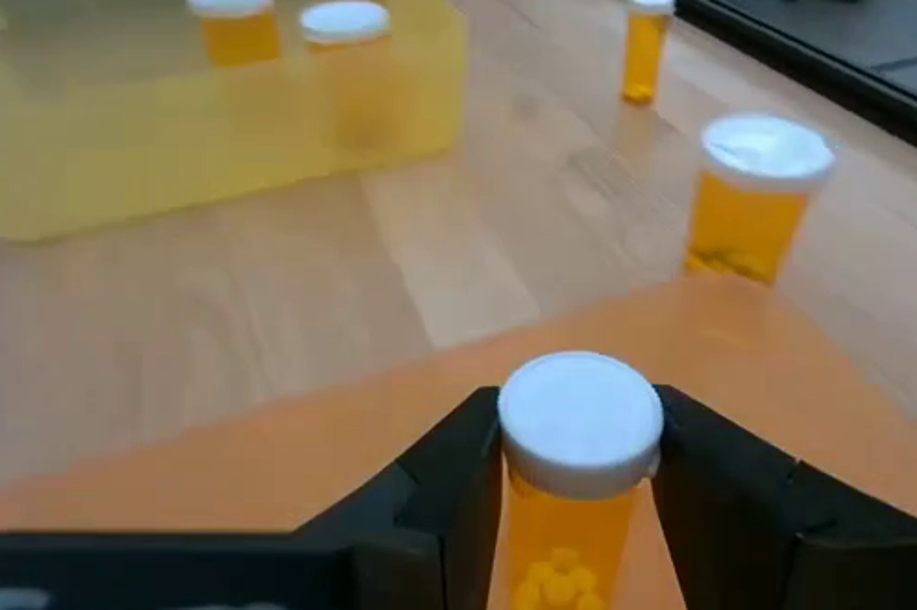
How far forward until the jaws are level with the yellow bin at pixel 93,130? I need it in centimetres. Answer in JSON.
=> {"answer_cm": 17.1}
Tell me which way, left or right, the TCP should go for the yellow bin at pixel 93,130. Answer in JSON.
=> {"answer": "left"}
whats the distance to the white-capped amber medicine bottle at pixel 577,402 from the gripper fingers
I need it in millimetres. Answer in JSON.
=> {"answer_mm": 15}
